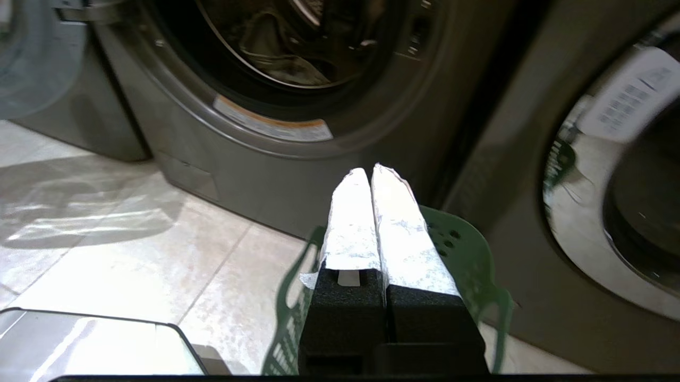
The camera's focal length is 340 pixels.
the green basket at pixel (462, 250) camera range	62.9 centimeters
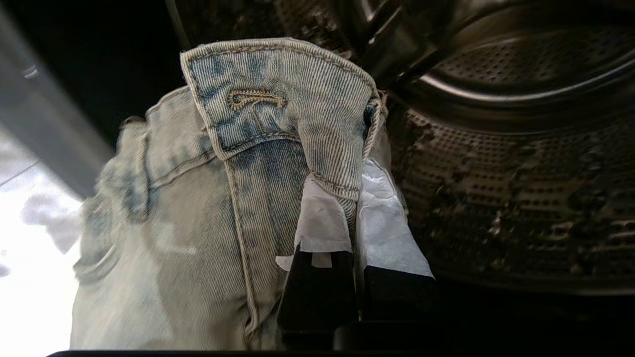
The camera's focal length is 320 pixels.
the point at (95, 171) camera range	28.9 centimeters
